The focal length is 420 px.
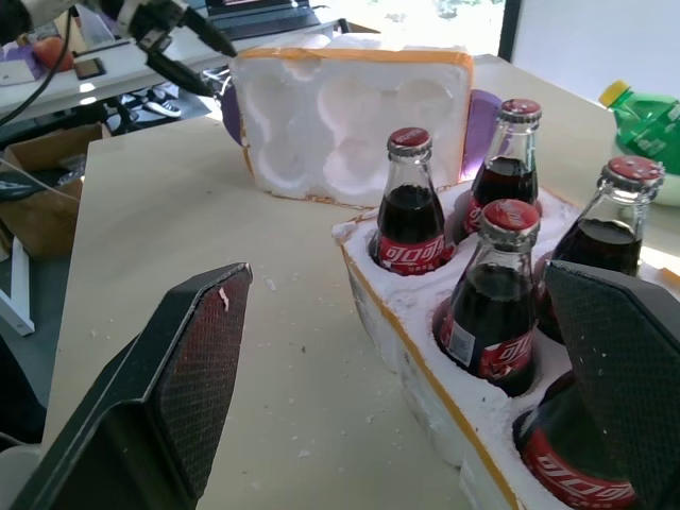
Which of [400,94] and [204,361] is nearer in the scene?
[204,361]

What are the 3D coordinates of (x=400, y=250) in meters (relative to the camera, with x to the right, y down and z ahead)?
(0.044, -0.003, 0.284)

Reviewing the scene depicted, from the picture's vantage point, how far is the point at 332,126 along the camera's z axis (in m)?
0.452

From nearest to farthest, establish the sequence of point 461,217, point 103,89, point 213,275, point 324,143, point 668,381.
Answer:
point 668,381 < point 213,275 < point 461,217 < point 324,143 < point 103,89

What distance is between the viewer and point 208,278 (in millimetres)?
85

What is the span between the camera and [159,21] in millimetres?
441

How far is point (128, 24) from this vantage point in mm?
435

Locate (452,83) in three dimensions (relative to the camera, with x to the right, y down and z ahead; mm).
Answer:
(112, -162, 395)

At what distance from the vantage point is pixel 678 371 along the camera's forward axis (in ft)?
0.200

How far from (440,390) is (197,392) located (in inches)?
7.19

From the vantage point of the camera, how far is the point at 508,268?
7.84 inches

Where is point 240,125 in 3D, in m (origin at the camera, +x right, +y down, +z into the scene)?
(-0.121, -0.167, 0.541)

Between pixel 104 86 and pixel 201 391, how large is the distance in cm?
120.8

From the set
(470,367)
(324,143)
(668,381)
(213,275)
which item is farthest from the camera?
(324,143)

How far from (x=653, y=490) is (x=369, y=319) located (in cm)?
26.8

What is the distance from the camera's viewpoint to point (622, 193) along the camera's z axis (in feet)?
0.702

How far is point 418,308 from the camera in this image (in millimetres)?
261

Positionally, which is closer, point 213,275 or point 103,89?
point 213,275

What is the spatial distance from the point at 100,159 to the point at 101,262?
29.5cm

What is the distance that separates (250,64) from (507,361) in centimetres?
39.0

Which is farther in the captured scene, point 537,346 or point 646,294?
point 537,346

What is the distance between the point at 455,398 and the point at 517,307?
56mm

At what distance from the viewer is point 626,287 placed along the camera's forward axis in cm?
7.6
